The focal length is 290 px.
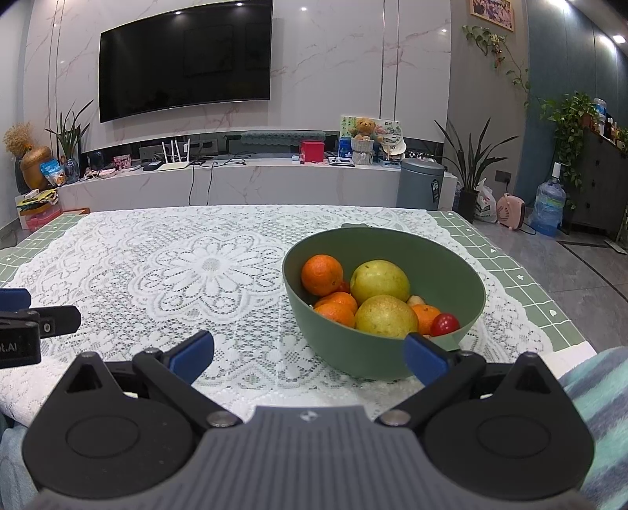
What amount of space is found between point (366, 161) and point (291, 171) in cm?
48.7

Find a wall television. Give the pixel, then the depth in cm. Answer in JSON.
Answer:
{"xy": [184, 59], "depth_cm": 137.5}

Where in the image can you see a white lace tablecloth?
(204, 270)

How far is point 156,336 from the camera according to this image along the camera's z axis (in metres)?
0.289

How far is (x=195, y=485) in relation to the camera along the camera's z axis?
0.035m

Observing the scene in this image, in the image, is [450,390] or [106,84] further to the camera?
[106,84]

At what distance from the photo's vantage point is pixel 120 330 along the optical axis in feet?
0.957

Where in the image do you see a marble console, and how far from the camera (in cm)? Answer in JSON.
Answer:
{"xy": [243, 181], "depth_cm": 164.2}

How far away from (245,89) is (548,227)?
7.933 feet

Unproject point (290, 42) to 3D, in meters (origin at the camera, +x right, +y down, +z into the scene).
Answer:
(-0.115, -1.378, 1.450)

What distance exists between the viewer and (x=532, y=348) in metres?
0.275

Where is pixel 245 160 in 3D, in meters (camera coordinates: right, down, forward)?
(-0.393, -0.640, 1.715)

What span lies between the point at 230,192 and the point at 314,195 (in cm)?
50.1

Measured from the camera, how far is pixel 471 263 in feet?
1.506

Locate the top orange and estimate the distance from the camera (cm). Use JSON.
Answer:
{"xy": [321, 274], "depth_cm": 30.0}

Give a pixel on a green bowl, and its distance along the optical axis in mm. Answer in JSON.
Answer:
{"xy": [382, 349], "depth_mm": 197}

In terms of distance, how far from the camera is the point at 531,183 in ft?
6.281

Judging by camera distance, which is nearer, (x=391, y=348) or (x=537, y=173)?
(x=391, y=348)

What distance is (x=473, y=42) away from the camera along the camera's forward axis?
1425 mm

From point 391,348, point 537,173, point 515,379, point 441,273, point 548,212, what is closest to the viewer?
point 515,379

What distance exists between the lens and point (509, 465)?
3.5 cm

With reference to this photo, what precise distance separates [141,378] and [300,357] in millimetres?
218
